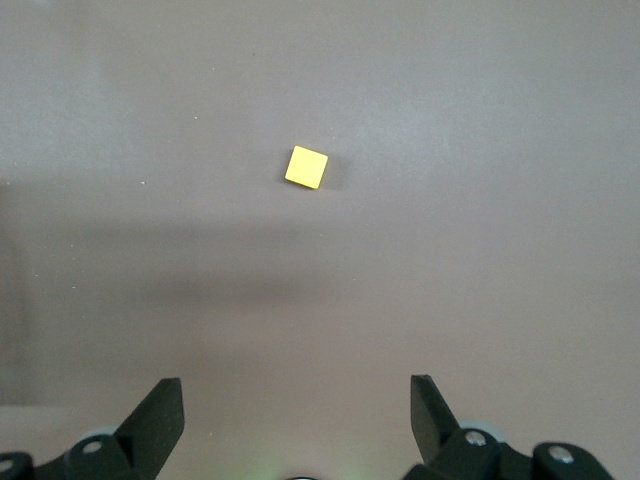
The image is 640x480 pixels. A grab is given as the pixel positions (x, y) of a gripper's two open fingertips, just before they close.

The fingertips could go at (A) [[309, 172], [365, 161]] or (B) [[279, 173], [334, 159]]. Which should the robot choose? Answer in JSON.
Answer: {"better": "B", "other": "finger_hits_object"}

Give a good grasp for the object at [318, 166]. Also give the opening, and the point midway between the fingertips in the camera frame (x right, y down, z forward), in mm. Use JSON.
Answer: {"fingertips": [[285, 159], [329, 175]], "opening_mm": 71, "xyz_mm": [-23, -114, 596]}

